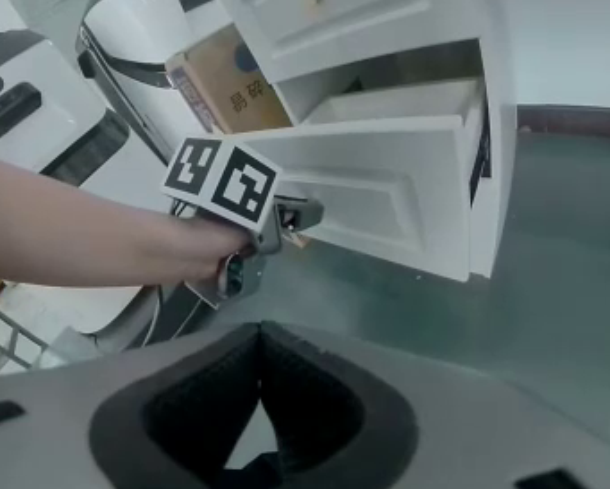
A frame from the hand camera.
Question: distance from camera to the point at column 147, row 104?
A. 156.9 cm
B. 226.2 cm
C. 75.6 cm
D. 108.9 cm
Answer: C

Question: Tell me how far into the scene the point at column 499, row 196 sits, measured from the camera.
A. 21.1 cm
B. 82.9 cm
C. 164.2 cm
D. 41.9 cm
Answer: D

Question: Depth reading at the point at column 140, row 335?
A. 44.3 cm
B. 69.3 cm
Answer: B

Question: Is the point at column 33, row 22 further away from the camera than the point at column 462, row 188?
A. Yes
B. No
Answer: A

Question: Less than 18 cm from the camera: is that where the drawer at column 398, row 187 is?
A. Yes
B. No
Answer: B

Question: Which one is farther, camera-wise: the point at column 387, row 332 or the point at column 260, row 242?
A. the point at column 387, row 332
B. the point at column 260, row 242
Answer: A

